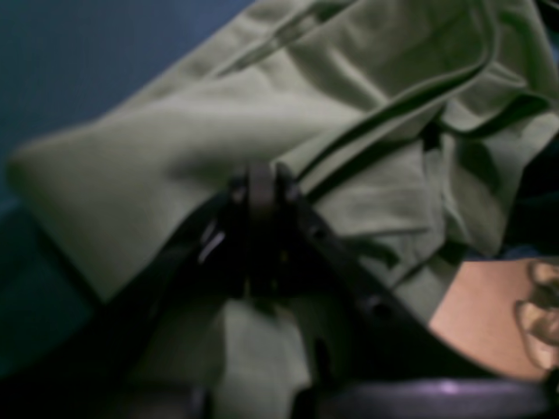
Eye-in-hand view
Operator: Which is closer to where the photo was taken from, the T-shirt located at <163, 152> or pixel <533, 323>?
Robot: The T-shirt located at <163, 152>
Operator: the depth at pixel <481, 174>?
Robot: Around 8.9 inches
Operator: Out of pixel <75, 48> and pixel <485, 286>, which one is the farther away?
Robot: Pixel <485, 286>
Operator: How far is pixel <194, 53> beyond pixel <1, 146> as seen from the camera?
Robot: Around 1.6 inches
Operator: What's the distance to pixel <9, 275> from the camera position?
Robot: Around 4.4 inches
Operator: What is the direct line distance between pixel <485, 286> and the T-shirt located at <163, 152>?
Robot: Around 62.7 inches
